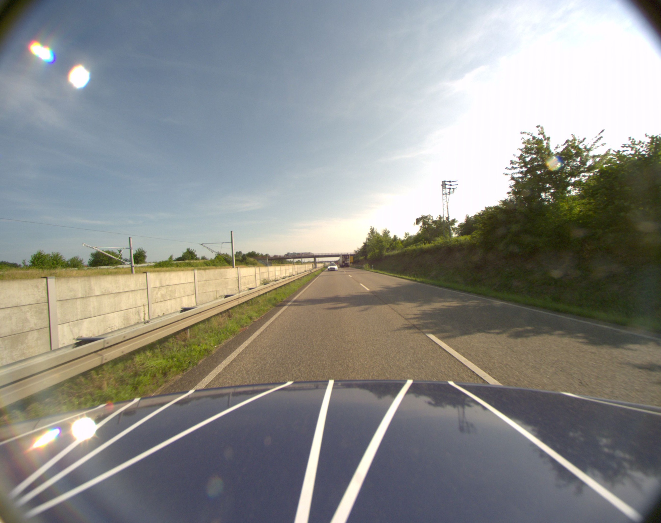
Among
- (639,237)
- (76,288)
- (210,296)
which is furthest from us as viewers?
(210,296)

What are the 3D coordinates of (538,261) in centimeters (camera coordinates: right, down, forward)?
(1069, -15, 1200)

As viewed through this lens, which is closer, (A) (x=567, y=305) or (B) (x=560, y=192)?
(A) (x=567, y=305)

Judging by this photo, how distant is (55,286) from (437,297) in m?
16.3

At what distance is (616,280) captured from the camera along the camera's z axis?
7.92 metres

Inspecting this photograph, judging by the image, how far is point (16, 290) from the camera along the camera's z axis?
28.2 ft

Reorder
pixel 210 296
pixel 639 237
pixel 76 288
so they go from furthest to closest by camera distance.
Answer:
pixel 210 296
pixel 76 288
pixel 639 237

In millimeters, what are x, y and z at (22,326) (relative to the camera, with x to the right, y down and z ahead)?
(-11567, 2328, 8686)

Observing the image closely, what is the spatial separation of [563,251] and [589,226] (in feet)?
4.93

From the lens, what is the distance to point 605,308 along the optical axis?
7.31 m

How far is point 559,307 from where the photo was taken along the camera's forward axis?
27.9 feet

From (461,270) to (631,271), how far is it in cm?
990

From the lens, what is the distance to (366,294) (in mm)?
11837

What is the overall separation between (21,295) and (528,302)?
61.1 feet

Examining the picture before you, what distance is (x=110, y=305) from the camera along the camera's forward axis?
12108 millimetres

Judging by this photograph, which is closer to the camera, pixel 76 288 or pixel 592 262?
pixel 592 262

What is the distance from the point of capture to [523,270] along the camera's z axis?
480 inches

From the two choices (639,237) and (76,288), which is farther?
(76,288)

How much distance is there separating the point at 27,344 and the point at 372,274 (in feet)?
88.3

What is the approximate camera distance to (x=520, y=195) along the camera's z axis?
12845 mm

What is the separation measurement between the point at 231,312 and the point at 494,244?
1652 cm

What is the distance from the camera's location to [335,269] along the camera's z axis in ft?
150

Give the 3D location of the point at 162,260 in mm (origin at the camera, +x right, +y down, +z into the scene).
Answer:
(-45741, -921, 62633)
